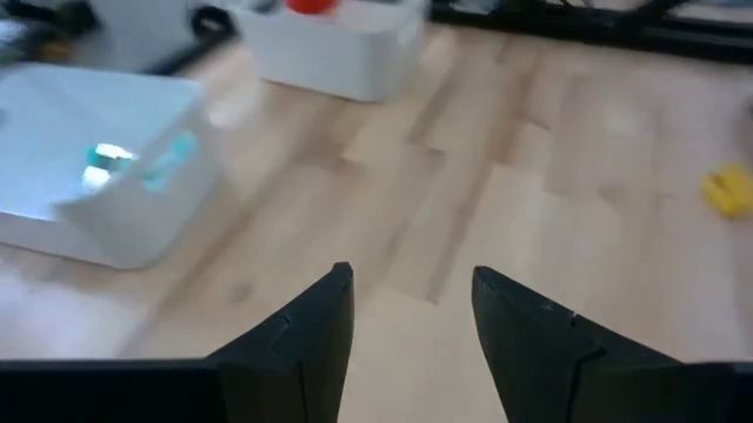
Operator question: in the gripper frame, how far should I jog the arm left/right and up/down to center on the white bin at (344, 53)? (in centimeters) 4.7 centimeters to the left and 7.8 centimeters up.
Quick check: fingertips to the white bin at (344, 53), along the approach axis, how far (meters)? ~0.313 meters.
